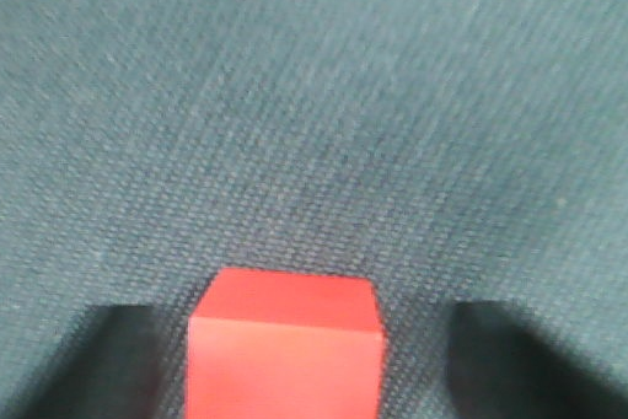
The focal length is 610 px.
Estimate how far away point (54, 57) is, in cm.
13.3
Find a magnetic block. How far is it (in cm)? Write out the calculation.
Location: (283, 382)
Opposite edges: (186, 379), (380, 389)
Apparent span = sqrt((380 - 186)**2 + (389 - 379)**2) = 194 px
Physical span ~ 3.4 cm
Depth = focal length * physical span / apparent span = 610 * 3.4 / 194 = 10.7 cm
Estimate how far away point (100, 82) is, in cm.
13.4
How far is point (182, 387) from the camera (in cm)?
13.8
